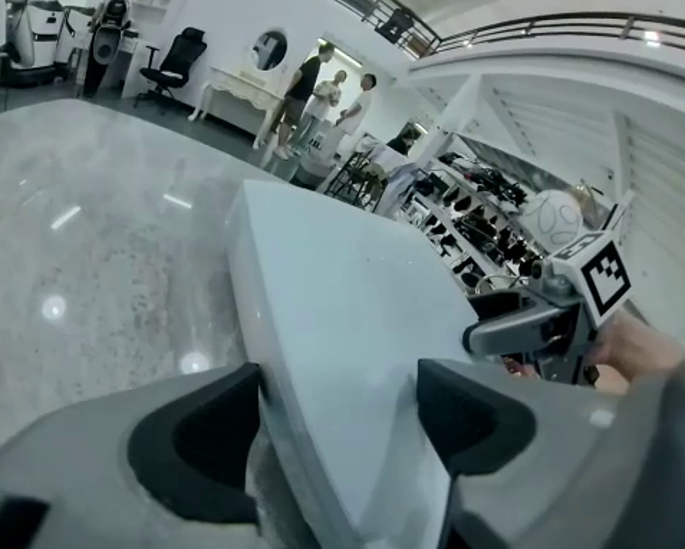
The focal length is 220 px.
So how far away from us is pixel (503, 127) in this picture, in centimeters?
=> 250.0
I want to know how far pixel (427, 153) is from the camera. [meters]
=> 2.226
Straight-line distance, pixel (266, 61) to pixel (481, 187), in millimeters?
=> 2965
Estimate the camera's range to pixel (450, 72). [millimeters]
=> 2114
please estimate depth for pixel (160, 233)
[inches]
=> 6.5
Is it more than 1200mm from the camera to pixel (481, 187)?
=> Yes.
